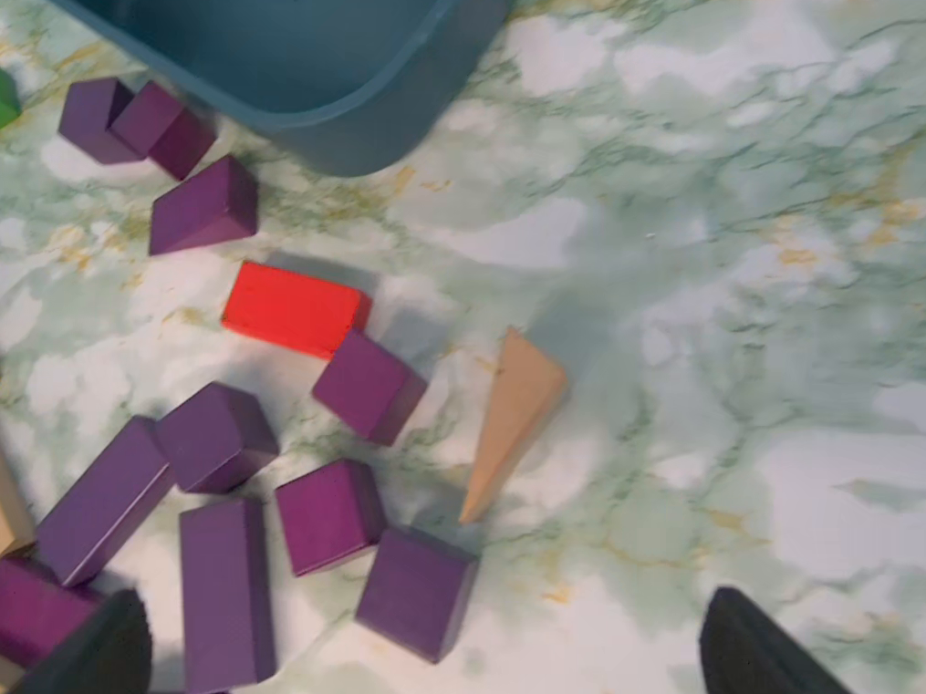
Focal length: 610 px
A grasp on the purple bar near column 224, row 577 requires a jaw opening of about 3.2cm.
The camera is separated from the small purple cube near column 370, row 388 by 22.6cm.
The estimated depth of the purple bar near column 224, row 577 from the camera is 23.1cm.
